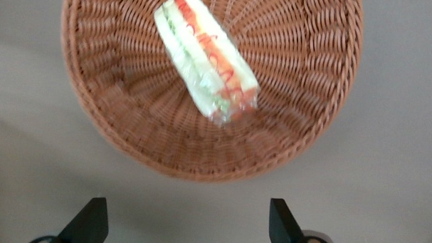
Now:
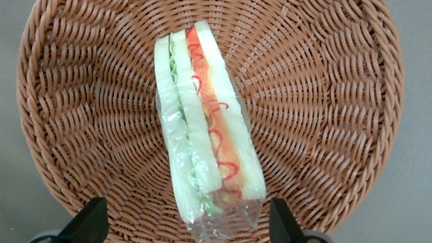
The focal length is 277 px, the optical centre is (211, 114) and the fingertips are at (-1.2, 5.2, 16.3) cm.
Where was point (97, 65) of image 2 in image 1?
[118, 48]
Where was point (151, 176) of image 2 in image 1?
[185, 120]
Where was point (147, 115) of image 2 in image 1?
[166, 73]
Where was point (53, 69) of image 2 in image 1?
[89, 58]
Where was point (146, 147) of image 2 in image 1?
[174, 98]
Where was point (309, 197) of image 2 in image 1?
[312, 97]
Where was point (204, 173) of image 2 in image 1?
[210, 80]
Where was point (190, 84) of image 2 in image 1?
[186, 31]
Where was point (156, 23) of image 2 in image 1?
out of view
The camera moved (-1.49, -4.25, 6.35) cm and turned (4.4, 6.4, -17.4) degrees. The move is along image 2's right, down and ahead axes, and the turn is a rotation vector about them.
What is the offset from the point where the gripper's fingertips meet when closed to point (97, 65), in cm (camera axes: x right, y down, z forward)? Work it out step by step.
Same point in image 1: (118, 48)
Lens distortion: small
With the camera's turn undone = (118, 48) rotated by (-4.4, -6.4, 17.4) degrees = (107, 38)
Shift in y = 38 - 65 = -27 px
Pixels from centre = 38 - 114 = -76 px
Depth = (focal length * move down - pixels from centre * move ahead) / shift = (277 * (-4.25) - (-76) * 6.35) / (-27) = (-1177.25 - (-482.6)) / (-27) = -694.65 / (-27) = 25.7 cm
Right of the camera = (x - centre x) * depth / focal length = (97 - 211) * 25.7 / 277 = -10.6 cm
Down from the camera = (y - centre y) * depth / focal length = (65 - 114) * 25.7 / 277 = -4.5 cm
From the fingertips = (right, down, depth) - fingertips = (-10.6, -4.5, 25.7) - (-1.2, 5.2, 16.3) = (-9.4, -9.7, 9.4) cm
Between the fingers? no
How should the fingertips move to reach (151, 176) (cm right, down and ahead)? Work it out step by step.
Same point in image 1: (185, 120)
Lens distortion: small
With the camera's turn undone = (185, 120) rotated by (-4.4, -6.4, 17.4) degrees = (150, 128)
Shift in y = 128 - 176 = -48 px
Pixels from centre = 128 - 114 = 14 px
Depth = (focal length * move down - pixels from centre * move ahead) / shift = (277 * (-4.25) - 14 * 6.35) / (-48) = (-1177.25 - 88.9) / (-48) = -1266.15 / (-48) = 26.4 cm
Right of the camera = (x - centre x) * depth / focal length = (151 - 211) * 26.4 / 277 = -5.7 cm
Down from the camera = (y - centre y) * depth / focal length = (176 - 114) * 26.4 / 277 = 5.9 cm
From the fingertips = (right, down, depth) - fingertips = (-5.7, 5.9, 26.4) - (-1.2, 5.2, 16.3) = (-4.5, 0.7, 10.1) cm
Between the fingers? no
